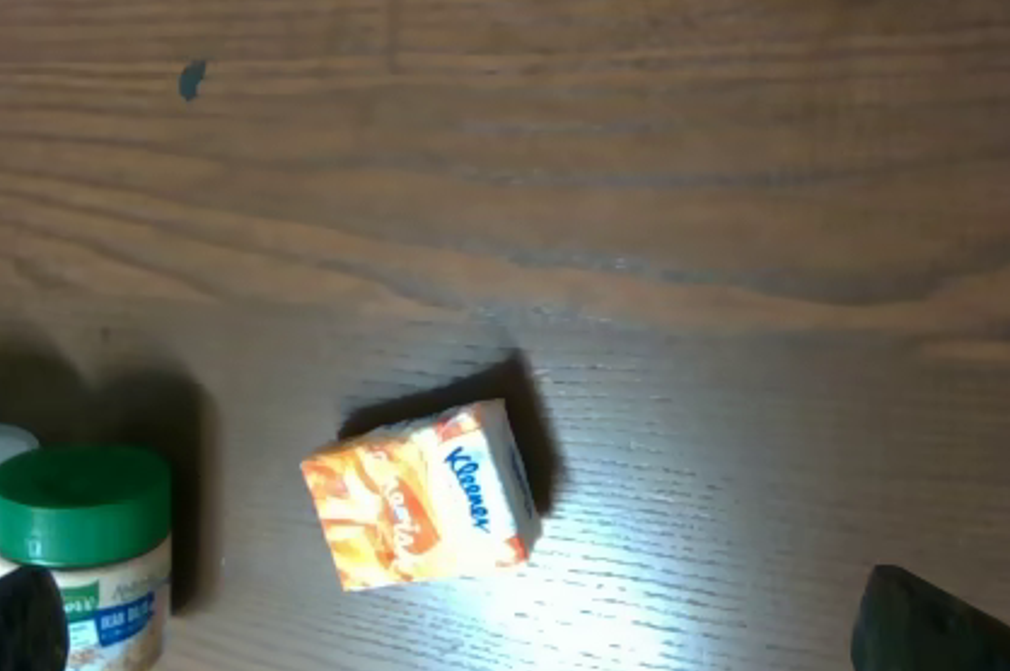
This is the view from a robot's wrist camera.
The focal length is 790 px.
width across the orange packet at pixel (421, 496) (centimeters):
5
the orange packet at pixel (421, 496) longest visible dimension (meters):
0.07
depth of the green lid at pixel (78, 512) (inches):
11
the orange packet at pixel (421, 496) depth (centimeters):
26
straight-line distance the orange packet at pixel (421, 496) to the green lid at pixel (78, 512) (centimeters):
12
